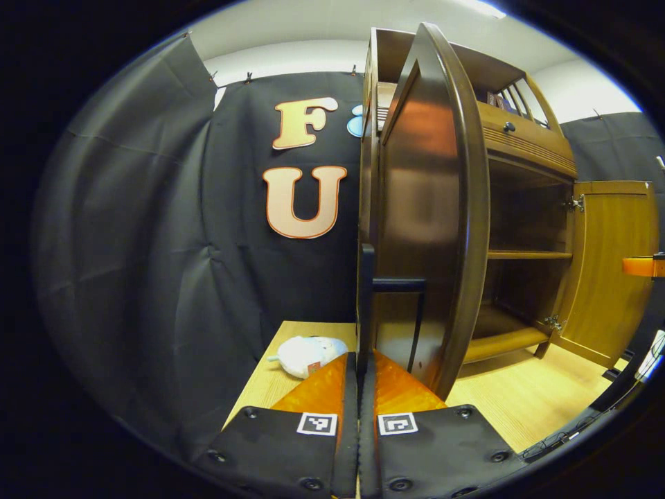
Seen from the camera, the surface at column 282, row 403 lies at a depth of 7.9 cm.
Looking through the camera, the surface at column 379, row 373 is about 10.9 cm away.
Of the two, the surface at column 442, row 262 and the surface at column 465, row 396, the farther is the surface at column 465, row 396.
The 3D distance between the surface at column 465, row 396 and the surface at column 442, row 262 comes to 49.7 cm.
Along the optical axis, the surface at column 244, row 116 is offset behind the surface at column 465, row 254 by 70.3 cm.
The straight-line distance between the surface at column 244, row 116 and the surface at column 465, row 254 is 112.7 cm.
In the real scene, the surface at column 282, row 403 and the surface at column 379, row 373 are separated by 6.0 cm, point to point.
